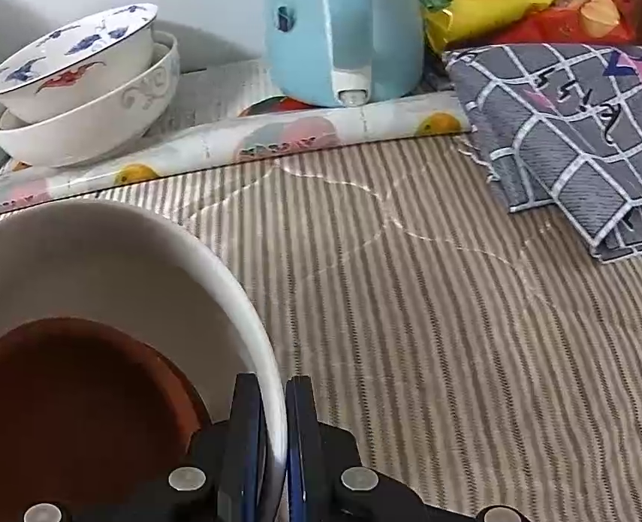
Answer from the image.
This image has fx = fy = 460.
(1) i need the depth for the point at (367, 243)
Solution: 30.3 cm
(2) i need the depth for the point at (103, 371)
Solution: 10.9 cm
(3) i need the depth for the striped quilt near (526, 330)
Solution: 25.4 cm
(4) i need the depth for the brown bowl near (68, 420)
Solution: 10.4 cm
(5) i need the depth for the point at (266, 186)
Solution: 34.1 cm
